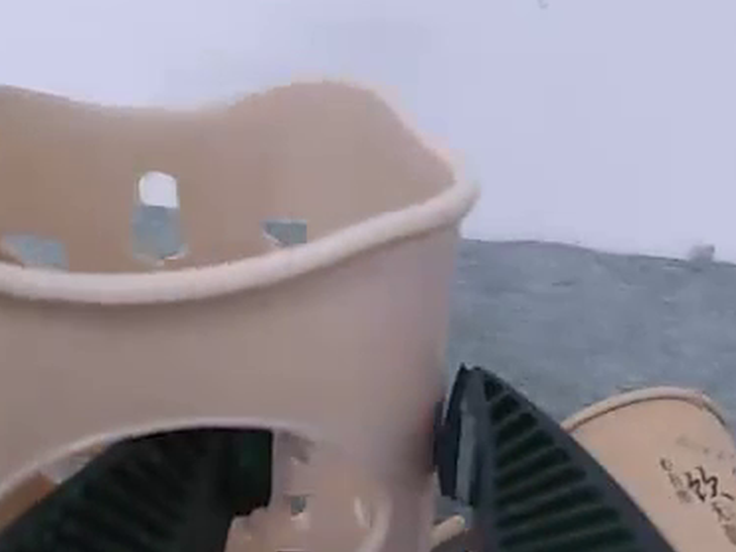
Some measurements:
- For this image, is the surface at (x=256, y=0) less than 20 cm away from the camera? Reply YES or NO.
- NO.
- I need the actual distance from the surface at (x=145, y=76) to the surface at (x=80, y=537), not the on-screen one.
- 37.2 cm.
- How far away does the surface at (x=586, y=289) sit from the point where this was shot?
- 41.6 cm.
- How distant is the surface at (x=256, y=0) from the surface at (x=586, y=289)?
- 20.5 cm.
